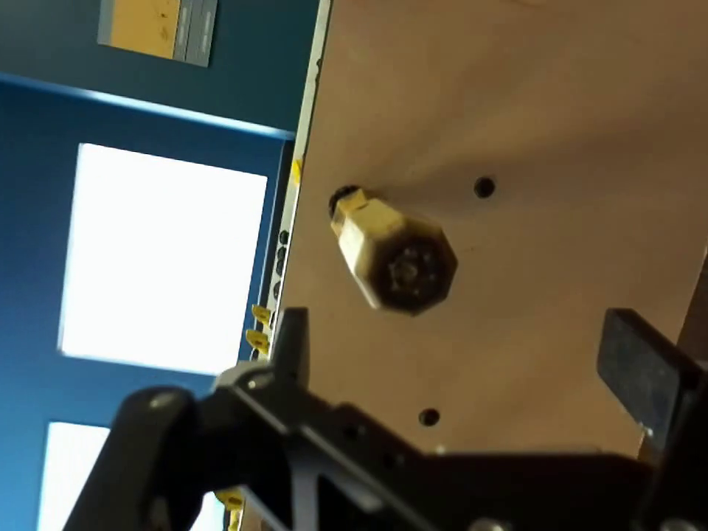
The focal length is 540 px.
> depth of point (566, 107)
It's roughly 35 centimetres from the lens.
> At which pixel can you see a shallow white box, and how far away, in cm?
This image doesn't seem to have a shallow white box in it.
